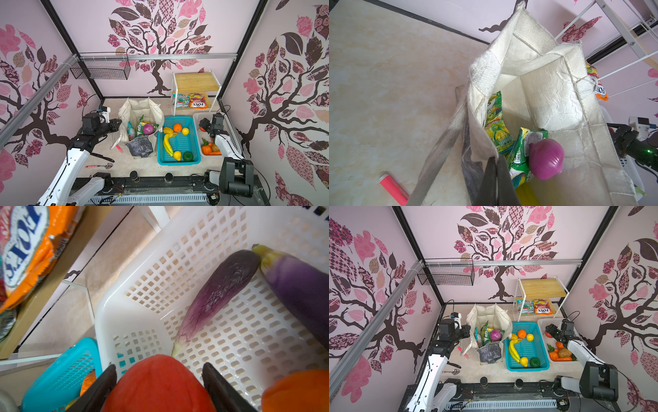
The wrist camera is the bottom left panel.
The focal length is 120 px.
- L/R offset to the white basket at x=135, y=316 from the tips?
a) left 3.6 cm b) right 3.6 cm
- a) left 3.6 cm
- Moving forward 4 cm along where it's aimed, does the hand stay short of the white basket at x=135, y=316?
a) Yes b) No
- a) Yes
